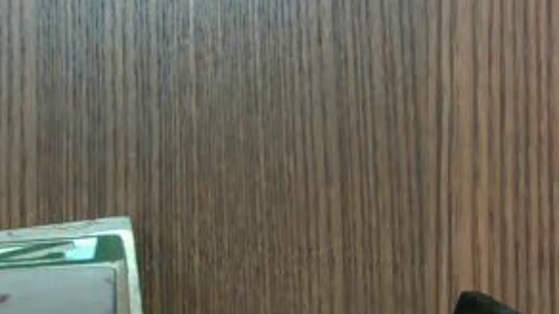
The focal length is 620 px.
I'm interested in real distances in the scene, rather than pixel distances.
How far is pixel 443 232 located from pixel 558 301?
31mm

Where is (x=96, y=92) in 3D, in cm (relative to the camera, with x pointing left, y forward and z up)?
(4.0, 13.1, 1.4)

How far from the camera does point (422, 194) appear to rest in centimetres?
15.0

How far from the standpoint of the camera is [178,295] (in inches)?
5.34

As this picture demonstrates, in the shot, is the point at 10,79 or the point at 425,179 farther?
the point at 425,179

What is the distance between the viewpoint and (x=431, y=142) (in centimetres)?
15.1

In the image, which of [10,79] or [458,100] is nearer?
[10,79]

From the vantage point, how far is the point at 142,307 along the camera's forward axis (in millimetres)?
133

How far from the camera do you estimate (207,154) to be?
0.137 m

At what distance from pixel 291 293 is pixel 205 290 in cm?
1.9

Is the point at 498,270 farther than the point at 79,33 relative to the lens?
Yes

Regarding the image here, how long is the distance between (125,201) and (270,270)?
0.035 metres

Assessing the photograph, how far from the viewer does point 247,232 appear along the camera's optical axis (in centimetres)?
14.0

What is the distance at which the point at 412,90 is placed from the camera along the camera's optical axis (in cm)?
15.0

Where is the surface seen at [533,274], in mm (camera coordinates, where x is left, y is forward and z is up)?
(-55, 157, -26)

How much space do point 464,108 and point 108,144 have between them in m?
0.082

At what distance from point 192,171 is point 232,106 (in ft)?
0.056

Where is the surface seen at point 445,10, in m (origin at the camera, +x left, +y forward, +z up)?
(-0.038, 0.152, 0.034)

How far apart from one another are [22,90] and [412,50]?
0.089 m

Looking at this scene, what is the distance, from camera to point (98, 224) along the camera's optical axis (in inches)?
4.85

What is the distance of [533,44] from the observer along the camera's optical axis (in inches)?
6.23
